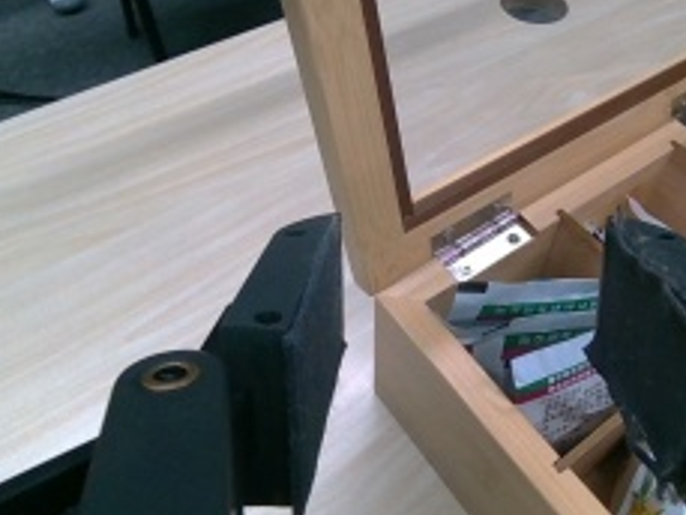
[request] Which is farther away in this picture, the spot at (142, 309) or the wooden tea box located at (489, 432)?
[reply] The spot at (142, 309).
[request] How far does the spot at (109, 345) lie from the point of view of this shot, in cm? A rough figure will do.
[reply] Roughly 30 centimeters.
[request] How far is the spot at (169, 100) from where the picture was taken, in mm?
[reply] Roughly 403 millimeters.
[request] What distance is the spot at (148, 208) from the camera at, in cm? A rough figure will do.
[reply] Roughly 35 centimeters.
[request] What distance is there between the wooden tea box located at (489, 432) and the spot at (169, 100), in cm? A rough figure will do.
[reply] Roughly 30 centimeters.
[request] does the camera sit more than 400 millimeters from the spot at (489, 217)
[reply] No.
